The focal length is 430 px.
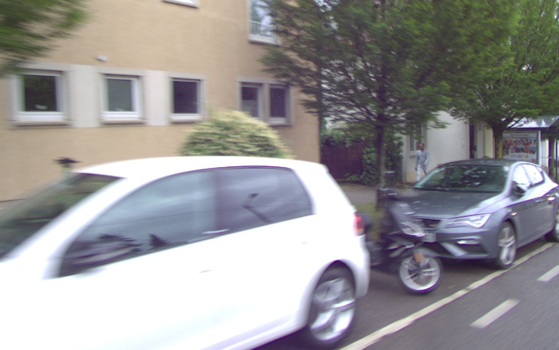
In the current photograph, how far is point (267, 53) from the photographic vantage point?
31.0ft

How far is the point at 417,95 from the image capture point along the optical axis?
8132 mm

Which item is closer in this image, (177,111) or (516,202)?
(516,202)

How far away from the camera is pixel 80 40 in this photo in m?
8.01

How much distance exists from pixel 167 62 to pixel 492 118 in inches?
461

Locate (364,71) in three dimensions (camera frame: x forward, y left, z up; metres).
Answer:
(8.05, -1.60, 1.89)

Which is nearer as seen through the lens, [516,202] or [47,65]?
[516,202]

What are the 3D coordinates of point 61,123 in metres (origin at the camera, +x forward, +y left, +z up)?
(7.89, 4.18, 0.95)

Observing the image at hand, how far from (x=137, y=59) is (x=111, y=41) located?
2.15 feet

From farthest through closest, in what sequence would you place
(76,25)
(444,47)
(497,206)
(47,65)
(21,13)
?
(444,47) → (47,65) → (497,206) → (76,25) → (21,13)

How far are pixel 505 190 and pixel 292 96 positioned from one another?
7045mm

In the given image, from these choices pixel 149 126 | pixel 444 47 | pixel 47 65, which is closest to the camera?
pixel 47 65

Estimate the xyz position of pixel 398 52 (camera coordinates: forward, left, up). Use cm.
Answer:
(744, -207, 207)

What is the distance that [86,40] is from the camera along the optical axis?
26.5ft

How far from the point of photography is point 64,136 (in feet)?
26.1

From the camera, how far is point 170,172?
2.64m

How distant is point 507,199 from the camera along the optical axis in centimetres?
607

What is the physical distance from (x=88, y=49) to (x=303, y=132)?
6609 millimetres

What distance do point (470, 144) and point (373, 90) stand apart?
1551 cm

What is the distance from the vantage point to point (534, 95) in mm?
12469

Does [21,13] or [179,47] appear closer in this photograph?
[21,13]

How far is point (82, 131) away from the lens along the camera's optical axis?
26.8 ft

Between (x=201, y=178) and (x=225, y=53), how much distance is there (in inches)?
321
